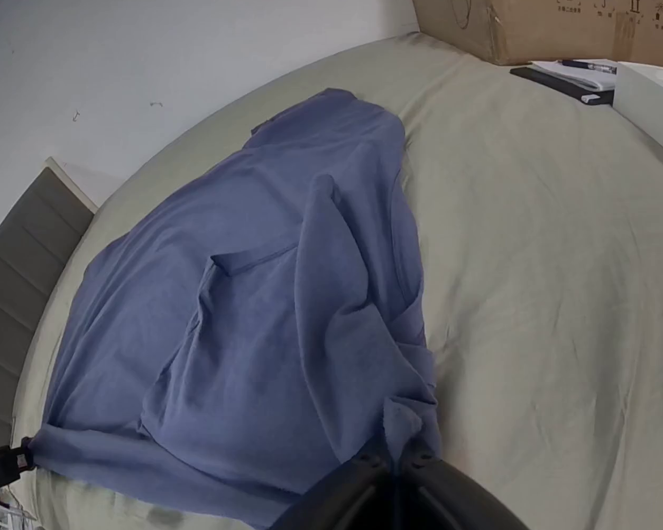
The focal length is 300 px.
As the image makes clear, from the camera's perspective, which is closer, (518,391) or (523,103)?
(518,391)

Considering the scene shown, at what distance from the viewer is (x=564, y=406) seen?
3.82 inches

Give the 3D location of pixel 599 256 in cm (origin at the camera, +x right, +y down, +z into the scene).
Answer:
(16.0, -1.3, 13.3)

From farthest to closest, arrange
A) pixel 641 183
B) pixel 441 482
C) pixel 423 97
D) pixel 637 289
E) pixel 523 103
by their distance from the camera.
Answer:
pixel 423 97 > pixel 523 103 > pixel 641 183 > pixel 637 289 > pixel 441 482

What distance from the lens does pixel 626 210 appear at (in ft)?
0.463

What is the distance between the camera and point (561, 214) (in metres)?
0.163

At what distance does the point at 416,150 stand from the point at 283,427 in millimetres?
254

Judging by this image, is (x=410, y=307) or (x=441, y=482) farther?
(x=410, y=307)

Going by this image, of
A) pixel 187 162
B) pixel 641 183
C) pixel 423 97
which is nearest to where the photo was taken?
pixel 641 183

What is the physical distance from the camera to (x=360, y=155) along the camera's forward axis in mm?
256

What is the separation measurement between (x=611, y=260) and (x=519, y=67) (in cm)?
38.9

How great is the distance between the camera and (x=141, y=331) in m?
0.276

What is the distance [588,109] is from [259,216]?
380 mm

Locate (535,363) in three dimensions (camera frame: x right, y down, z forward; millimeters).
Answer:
(98, 46, 117)

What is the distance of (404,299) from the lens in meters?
0.167

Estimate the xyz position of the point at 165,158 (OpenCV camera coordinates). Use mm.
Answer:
(-523, -342, 832)

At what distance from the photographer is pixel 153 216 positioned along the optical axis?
45.5 centimetres

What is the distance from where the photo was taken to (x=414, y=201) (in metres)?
0.223

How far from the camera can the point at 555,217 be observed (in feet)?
0.535

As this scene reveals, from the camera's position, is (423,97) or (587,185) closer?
(587,185)

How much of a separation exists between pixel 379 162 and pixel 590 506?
0.274 metres

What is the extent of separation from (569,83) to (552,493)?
0.444m

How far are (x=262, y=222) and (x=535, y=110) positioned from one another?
311 millimetres
